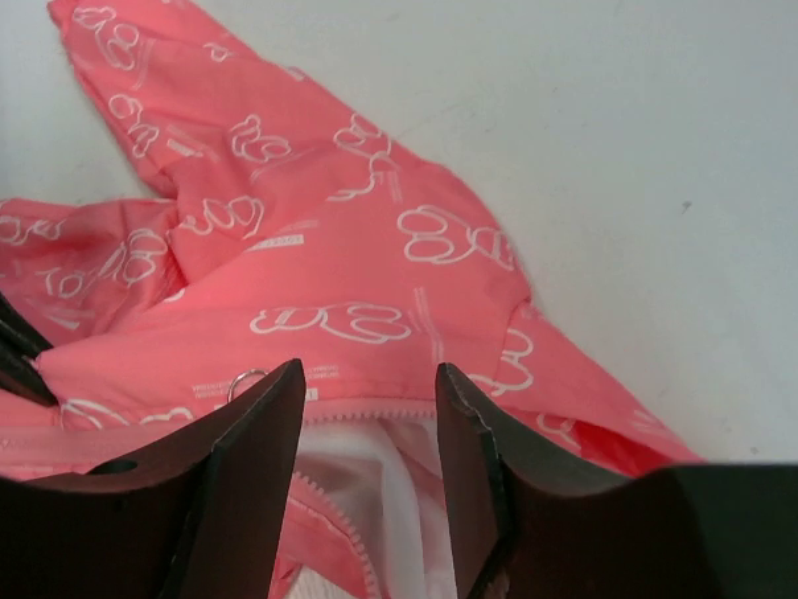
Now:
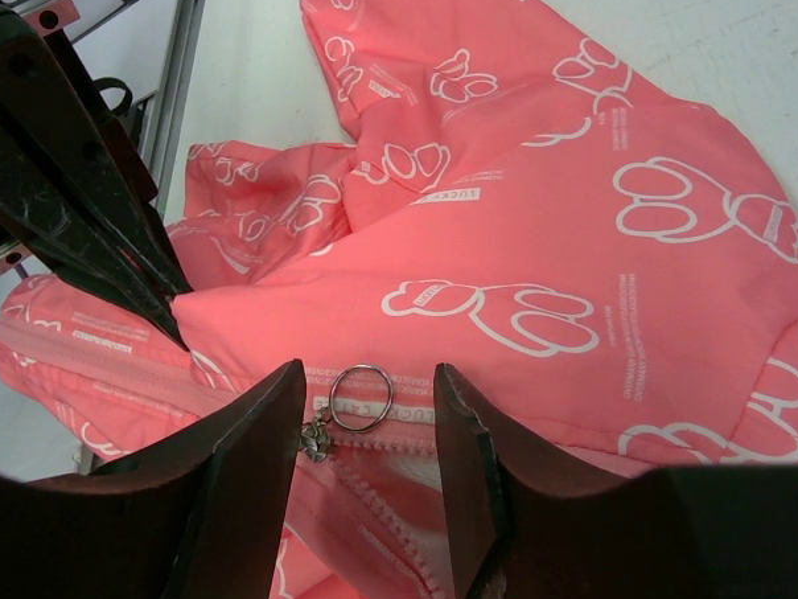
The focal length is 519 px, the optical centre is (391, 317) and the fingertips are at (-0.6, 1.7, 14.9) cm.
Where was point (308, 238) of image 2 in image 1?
[147, 288]
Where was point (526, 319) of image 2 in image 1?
[360, 323]
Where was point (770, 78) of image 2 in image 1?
[476, 147]
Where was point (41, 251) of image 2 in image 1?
out of view
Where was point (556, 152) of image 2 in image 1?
[354, 204]
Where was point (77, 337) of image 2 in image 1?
out of view
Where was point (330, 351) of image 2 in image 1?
[219, 368]
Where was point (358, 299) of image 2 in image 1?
[230, 327]
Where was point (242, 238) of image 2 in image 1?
[55, 296]
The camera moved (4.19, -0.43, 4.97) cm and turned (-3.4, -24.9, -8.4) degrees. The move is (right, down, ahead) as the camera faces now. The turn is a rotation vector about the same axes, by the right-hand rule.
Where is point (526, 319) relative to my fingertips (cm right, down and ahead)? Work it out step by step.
Match in image 1: (360, 323)
Lens distortion: small
Without the rotation = (360, 323) rotated by (3.4, 24.9, 8.4) degrees = (596, 304)
Parallax in x = 596 - 526 = 70 px
Pixels from centre = 596 - 391 = 205 px
Depth = (focal length × move right - pixels from centre × move ahead) / parallax = (519 × 4.19 - 205 × 4.97) / 70 = (2174.61 - 1018.85) / 70 = 1155.76 / 70 = 16.5 cm
Right of the camera = (x - centre x) × depth / focal length = (526 - 391) × 16.5 / 519 = 4.3 cm
Down from the camera = (y - centre y) × depth / focal length = (319 - 317) × 16.5 / 519 = 0.1 cm
From the fingertips = (right, down, depth) - fingertips = (4.3, 0.1, 16.5) - (-0.6, 1.7, 14.9) = (4.9, -1.6, 1.6) cm
Would the fingertips close on that exact spot? no
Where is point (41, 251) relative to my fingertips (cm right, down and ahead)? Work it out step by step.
Match in image 1: out of view, so can't triangulate
Depth by eye ≈ 21.2 cm
Right of the camera ≈ -14.5 cm
Down from the camera ≈ -2.7 cm
From the fingertips = (right, down, depth) - fingertips = (-14.5, -2.7, 21.2) - (-0.6, 1.7, 14.9) = (-13.9, -4.4, 6.3) cm
Would the fingertips close on that exact spot? no
